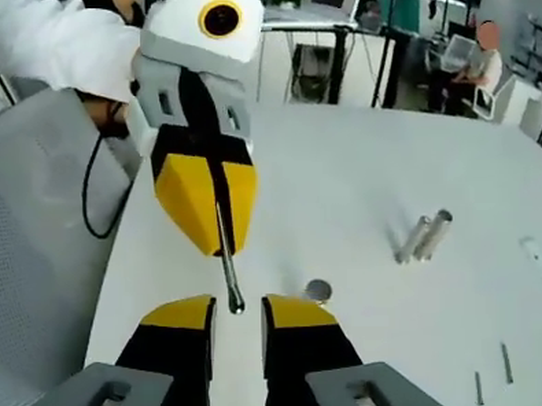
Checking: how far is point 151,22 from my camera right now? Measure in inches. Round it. About 5 in from the camera.
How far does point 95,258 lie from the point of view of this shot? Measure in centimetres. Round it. Its depth is about 28 cm.
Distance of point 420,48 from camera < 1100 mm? No
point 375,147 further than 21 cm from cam Yes
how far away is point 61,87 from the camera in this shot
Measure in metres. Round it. 0.24 m or so.
